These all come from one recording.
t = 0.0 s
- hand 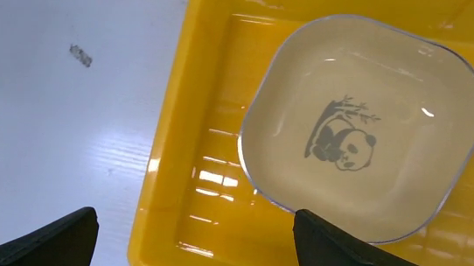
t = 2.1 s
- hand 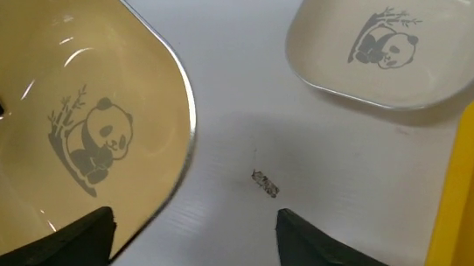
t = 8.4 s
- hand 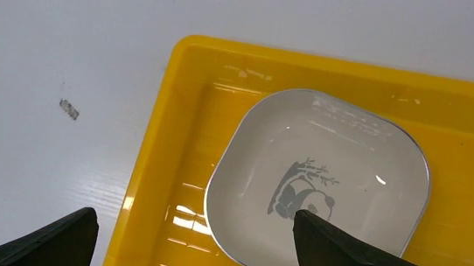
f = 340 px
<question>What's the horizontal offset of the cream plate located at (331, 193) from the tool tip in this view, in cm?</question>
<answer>10.9 to the right</answer>
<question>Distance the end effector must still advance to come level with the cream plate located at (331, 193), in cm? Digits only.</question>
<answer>9.2</answer>
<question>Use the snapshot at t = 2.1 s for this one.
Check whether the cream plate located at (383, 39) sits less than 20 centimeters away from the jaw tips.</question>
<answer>no</answer>
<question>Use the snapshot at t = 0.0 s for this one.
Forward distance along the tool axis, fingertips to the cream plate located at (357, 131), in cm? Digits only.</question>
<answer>11.5</answer>
